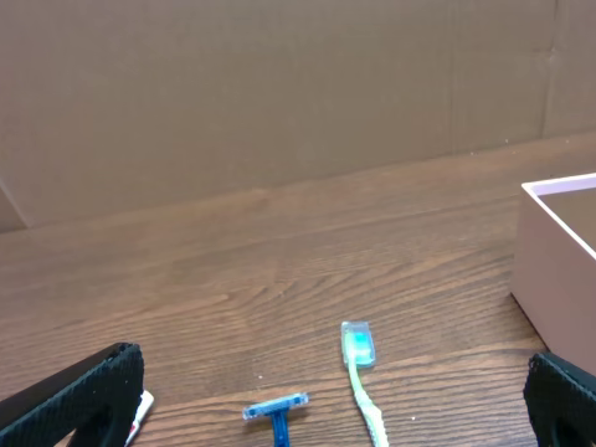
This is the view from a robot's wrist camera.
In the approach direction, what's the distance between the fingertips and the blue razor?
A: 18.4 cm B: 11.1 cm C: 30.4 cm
B
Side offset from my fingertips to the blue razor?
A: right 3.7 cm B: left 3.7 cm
B
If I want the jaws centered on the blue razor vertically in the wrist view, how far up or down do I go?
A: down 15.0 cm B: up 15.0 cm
A
